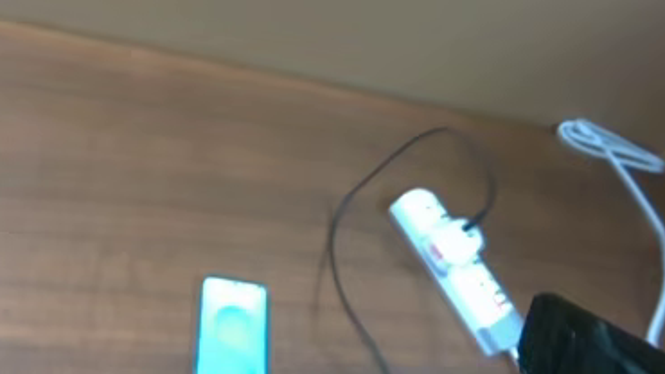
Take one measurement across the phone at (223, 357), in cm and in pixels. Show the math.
True size: about 7.0 cm
Edges: (196, 357), (266, 357)
Size in pixels = 266 - 196 = 70 px
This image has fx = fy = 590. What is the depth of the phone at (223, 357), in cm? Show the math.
Depth = focal length * true size / size in pixels = 590 * 7.0 / 70 = 59.0 cm
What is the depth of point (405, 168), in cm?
80.2
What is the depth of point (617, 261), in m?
0.830
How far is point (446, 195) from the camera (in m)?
0.797
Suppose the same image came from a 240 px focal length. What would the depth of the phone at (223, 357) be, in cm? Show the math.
Depth = focal length * true size / size in pixels = 240 * 7.0 / 70 = 24.0 cm
